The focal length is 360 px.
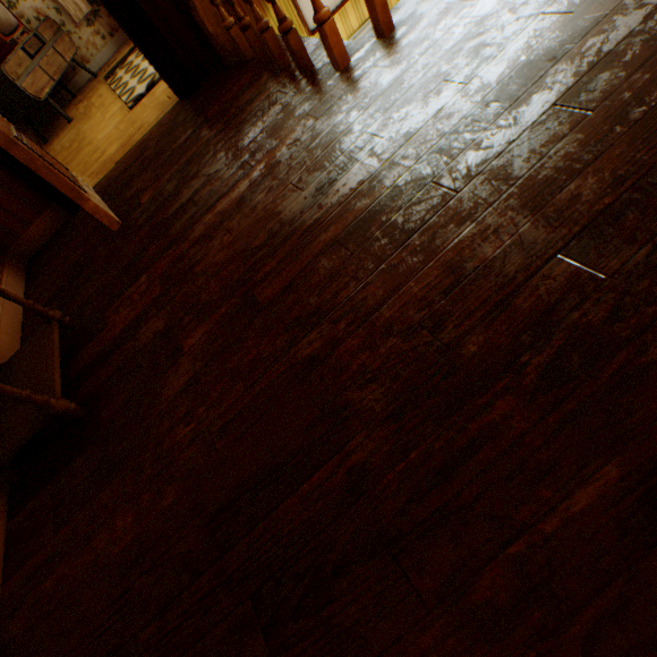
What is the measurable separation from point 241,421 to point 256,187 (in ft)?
4.31

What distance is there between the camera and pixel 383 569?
0.84 metres

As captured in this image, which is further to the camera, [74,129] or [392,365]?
[74,129]

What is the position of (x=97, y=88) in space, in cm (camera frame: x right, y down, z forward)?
(-391, -405, 608)

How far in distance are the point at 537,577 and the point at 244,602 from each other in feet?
2.37

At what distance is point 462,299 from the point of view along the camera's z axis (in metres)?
1.09

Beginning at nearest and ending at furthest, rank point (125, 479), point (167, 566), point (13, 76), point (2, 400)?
point (167, 566) → point (125, 479) → point (2, 400) → point (13, 76)

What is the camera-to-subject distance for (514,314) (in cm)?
99

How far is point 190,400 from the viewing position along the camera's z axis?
55.9 inches

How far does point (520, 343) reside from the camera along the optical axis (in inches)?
37.4

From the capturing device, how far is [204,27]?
9.77 ft

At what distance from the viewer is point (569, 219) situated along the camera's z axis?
105cm

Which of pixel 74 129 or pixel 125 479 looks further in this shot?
pixel 74 129

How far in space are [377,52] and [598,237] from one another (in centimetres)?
171

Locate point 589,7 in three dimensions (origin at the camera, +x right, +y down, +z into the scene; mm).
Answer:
(977, -1205, 1425)

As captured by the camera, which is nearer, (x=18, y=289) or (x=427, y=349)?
(x=427, y=349)

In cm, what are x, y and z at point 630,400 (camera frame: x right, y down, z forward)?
(64, 15, 79)

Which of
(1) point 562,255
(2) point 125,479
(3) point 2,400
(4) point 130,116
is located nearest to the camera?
(1) point 562,255

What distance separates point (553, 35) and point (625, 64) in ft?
1.19

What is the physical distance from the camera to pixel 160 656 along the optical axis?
3.23 ft

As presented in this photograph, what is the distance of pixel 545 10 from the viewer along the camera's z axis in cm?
154

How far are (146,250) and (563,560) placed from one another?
2.41m

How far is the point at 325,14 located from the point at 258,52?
1.02 metres
